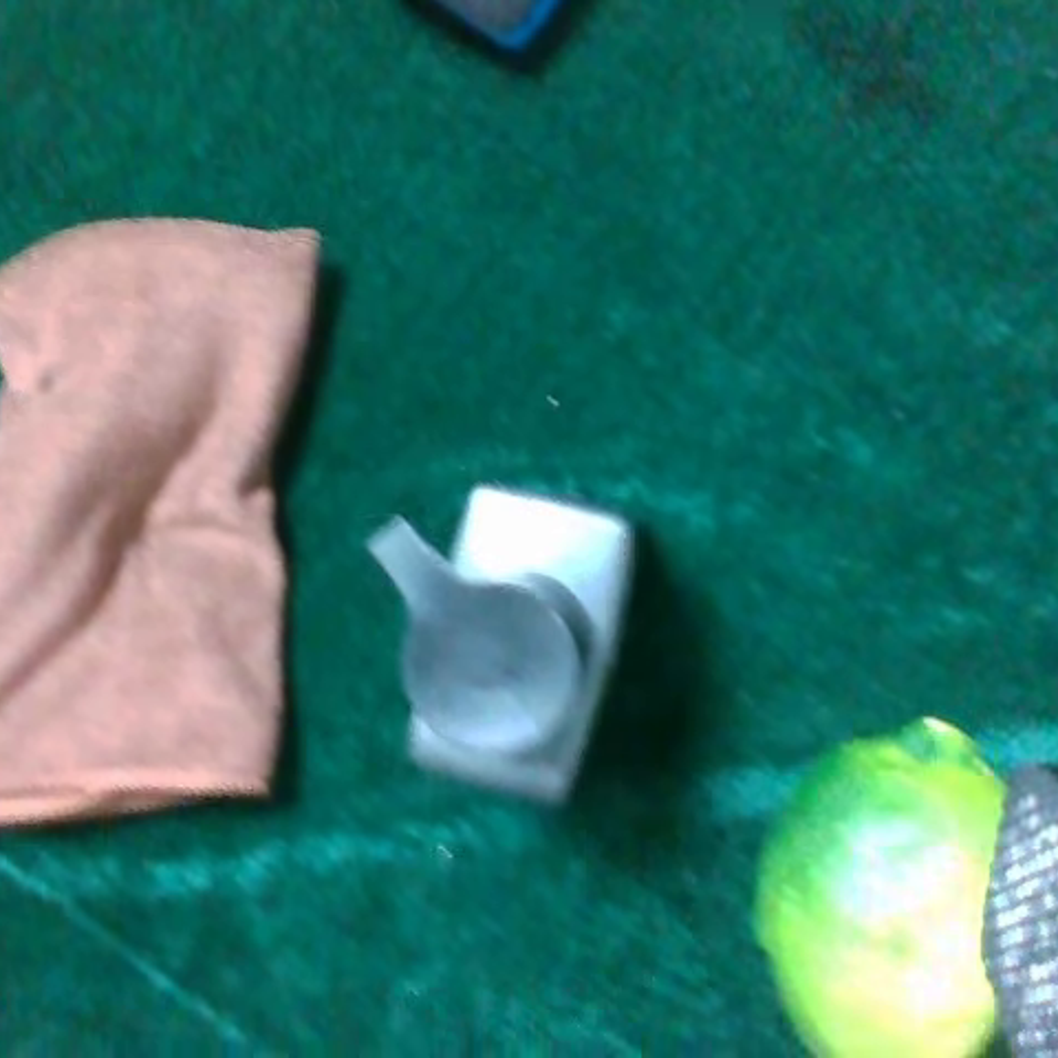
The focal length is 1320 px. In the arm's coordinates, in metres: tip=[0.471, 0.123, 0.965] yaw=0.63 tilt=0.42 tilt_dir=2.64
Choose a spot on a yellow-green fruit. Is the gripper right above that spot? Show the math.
Yellow-green fruit: at (878, 858)
Where the gripper would land: (574, 702)
Offset right in the image ~ 0.061 m
Offset up in the image ~ -0.045 m
Image right, in the arm's axes = (cos(yaw), sin(yaw)) = (cos(0.63), sin(0.63)) = (0.808, 0.589)
Image up, in the arm's axes = (-sin(yaw), cos(yaw)) = (-0.589, 0.808)
Move = offset right * image right + offset up * image up = 0.061 * (0.808, 0.589) + (-0.045) * (-0.589, 0.808) = (0.076, 0.000) m
New position = tip + move = (0.471, 0.123) + (0.076, 0.000) = (0.547, 0.123) m
Distance to move = sqrt(0.076**2 + 0.000**2) = 0.076 m
Lined up (within 0.02 m)? 0.076 >= 0.02, so no
